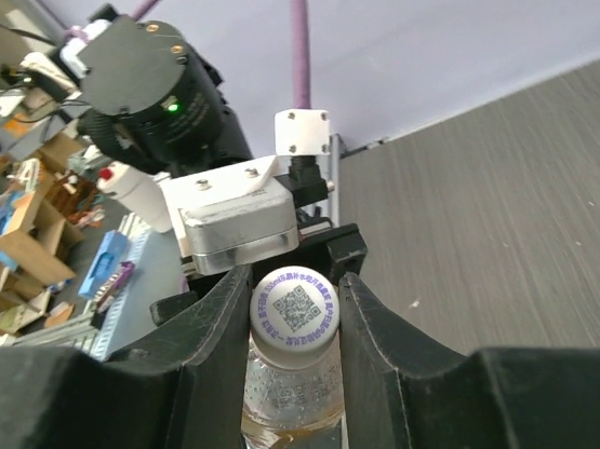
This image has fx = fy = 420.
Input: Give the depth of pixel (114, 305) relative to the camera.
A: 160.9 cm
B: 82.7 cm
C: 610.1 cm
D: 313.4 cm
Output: B
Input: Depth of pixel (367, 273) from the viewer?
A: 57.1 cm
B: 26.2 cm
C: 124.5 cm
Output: A
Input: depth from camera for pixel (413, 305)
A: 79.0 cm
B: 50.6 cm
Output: B
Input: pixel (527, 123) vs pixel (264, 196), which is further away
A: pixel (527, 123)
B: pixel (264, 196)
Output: A
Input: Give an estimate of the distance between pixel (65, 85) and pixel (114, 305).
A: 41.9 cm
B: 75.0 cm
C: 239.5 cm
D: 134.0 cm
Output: B
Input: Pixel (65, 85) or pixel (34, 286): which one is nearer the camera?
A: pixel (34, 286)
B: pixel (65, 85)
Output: B
